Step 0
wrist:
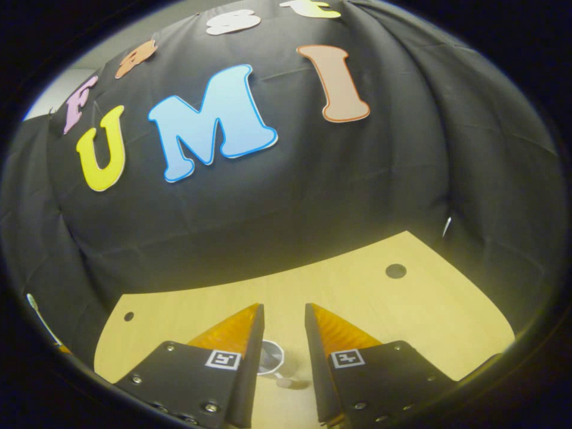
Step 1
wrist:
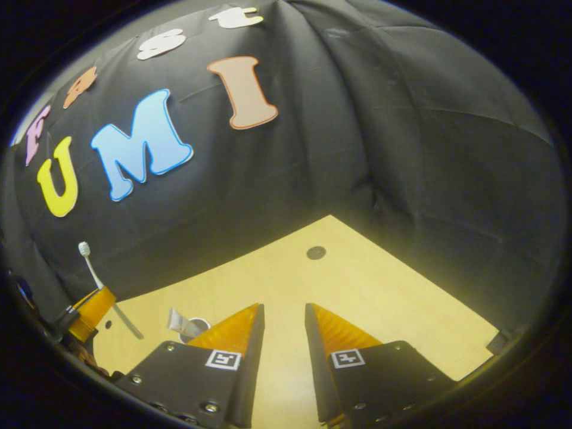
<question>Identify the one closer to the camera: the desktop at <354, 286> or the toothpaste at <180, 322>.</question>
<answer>the toothpaste</answer>
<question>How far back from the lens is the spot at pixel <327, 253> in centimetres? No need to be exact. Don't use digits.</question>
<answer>fifty-two centimetres</answer>
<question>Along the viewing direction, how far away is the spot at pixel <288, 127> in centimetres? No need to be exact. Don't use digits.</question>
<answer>fifty-seven centimetres</answer>
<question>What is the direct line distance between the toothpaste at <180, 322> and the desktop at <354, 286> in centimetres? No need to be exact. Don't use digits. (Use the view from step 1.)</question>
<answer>thirty-seven centimetres</answer>
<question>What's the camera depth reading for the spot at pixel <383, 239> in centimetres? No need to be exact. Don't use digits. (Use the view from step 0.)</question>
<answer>sixty-one centimetres</answer>
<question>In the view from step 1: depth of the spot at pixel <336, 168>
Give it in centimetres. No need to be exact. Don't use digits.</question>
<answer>sixty-seven centimetres</answer>
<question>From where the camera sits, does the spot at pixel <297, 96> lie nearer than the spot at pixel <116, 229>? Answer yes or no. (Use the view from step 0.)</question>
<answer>yes</answer>
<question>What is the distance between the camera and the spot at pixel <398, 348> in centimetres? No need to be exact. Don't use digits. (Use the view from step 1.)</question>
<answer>six centimetres</answer>
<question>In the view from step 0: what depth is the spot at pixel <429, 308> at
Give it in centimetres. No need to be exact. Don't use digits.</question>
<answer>twenty-eight centimetres</answer>
